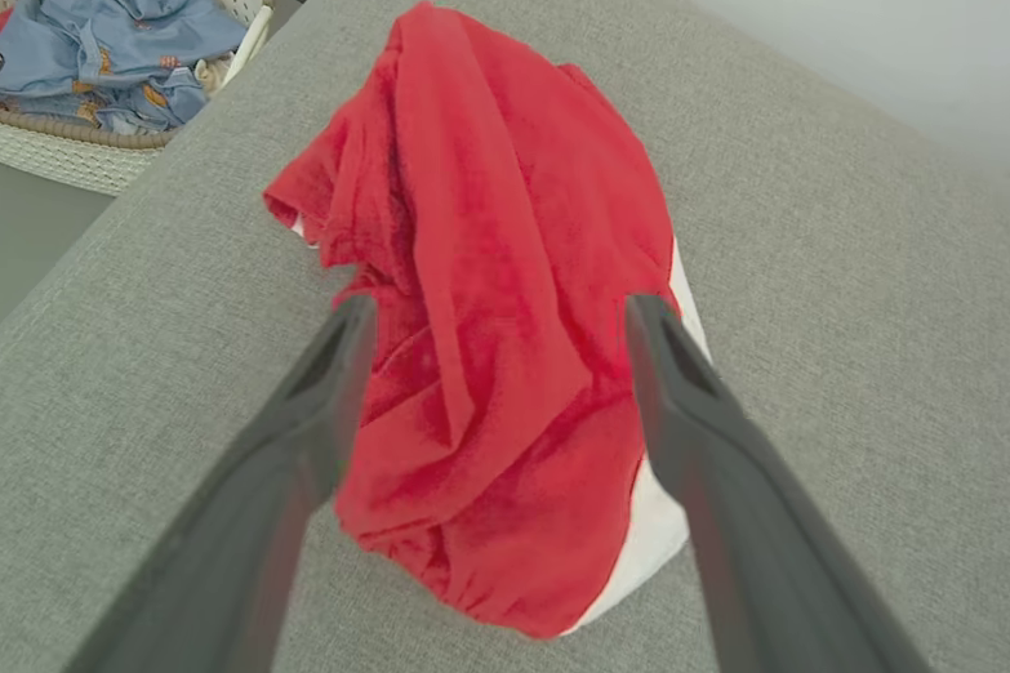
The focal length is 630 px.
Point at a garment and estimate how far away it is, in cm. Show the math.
Pixel: (495, 315)
Endpoints: (422, 1), (569, 633)
Apparent span = √((569 − 422)² + (633 − 1)²) = 649 px
Real span ≈ 21.2 cm
Distance = focal length × real span / apparent span = 630 × 21.2 / 649 = 20.6 cm
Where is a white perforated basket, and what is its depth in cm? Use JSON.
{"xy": [52, 156], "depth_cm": 50.1}
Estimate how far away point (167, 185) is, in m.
0.265
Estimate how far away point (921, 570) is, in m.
0.236
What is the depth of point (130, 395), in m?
0.224
